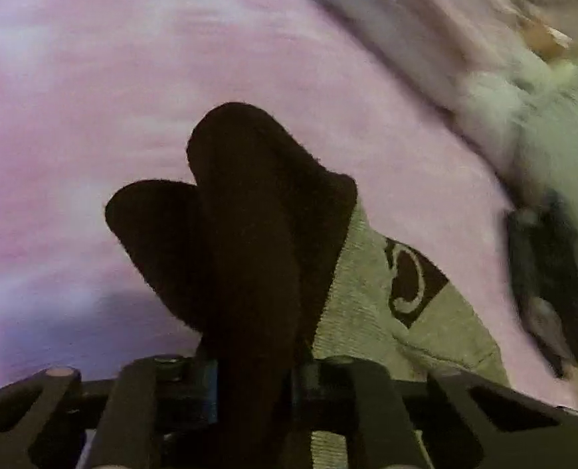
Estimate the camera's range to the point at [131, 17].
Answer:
Approximately 36.5 cm.
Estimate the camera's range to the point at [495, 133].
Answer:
Approximately 91.6 cm.
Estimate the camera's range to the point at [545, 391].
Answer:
Approximately 85.9 cm.
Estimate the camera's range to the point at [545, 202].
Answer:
Approximately 94.7 cm.
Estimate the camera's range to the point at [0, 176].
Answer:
Approximately 24.0 cm.
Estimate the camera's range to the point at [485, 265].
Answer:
Approximately 81.1 cm.
